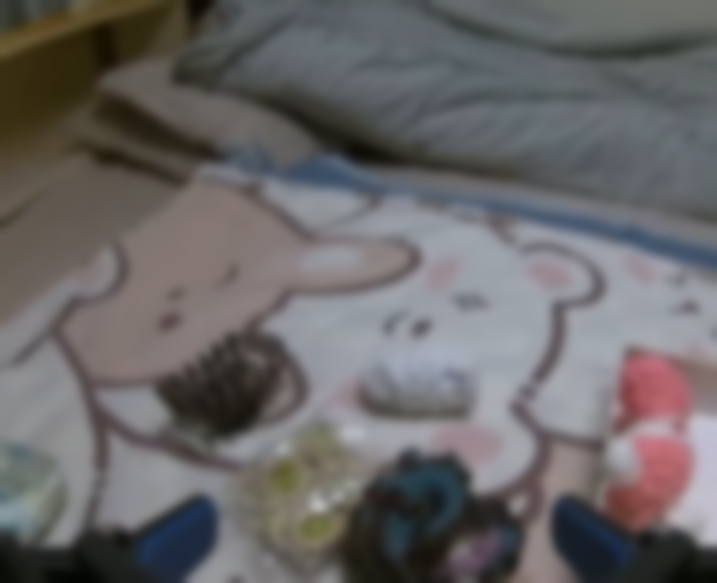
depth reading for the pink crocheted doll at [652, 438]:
254 millimeters.
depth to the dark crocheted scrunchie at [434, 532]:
222 millimeters.
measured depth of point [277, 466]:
296 millimeters.
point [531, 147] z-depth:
681 millimeters.
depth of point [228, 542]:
278 millimeters.
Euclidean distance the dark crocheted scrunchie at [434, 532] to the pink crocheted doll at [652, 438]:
142 millimeters.
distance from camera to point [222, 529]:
286 millimeters.
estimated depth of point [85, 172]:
829 millimeters.
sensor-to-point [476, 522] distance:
228 millimeters.
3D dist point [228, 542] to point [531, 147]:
627 millimeters.
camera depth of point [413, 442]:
332 millimeters.
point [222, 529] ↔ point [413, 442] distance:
138 millimeters.
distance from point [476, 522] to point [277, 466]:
127 millimeters.
